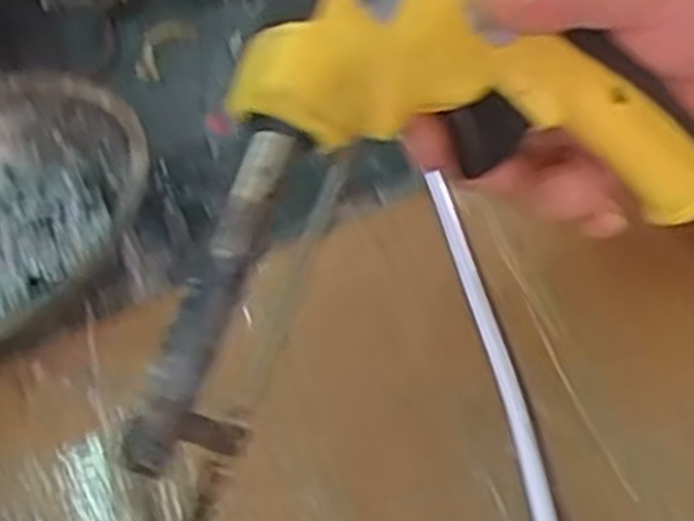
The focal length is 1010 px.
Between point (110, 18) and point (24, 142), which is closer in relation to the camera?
point (24, 142)

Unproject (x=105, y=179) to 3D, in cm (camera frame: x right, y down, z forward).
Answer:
(-9.4, -3.2, 41.4)

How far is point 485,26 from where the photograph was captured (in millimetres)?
268

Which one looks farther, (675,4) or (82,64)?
(82,64)

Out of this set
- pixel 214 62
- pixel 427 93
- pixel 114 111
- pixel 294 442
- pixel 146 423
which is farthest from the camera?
pixel 214 62

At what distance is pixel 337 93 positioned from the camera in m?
0.243

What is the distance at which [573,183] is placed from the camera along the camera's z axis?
29.0cm

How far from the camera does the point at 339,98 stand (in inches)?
9.60

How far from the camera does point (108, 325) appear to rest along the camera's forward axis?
0.376 m

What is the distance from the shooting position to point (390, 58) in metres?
0.252

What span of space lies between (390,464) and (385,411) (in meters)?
0.018

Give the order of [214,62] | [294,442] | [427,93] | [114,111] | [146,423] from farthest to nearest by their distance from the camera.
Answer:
[214,62] > [114,111] > [294,442] > [427,93] > [146,423]

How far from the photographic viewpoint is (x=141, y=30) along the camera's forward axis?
473 millimetres

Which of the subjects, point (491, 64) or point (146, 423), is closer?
point (146, 423)

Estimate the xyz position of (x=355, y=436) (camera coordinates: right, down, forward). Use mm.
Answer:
(3, 56, 328)

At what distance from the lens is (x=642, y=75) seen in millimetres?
298

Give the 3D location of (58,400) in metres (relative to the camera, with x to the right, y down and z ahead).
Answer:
(-0.097, 0.047, 0.364)

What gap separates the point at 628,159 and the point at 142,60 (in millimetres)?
249

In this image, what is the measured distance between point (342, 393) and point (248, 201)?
4.37 inches

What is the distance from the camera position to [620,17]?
0.904ft

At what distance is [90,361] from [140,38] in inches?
6.62

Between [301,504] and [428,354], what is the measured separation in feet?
0.207
